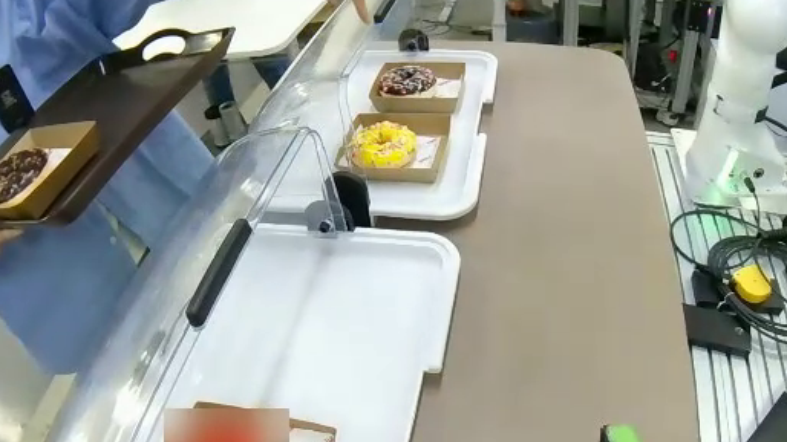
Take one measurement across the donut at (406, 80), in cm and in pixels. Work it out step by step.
Physical size ≈ 8.9 cm
Opposite edges: (380, 80), (435, 80)
Size in the image = 435 - 380 = 55 px
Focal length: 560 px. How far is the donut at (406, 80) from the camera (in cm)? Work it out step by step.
Depth = focal length * physical size / size in the image = 560 * 8.9 / 55 = 90.6 cm
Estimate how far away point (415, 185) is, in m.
0.709
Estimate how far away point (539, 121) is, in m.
0.802
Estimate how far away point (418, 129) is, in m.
0.799
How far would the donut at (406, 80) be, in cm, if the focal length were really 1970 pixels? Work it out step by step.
Depth = focal length * physical size / size in the image = 1970 * 8.9 / 55 = 318.8 cm
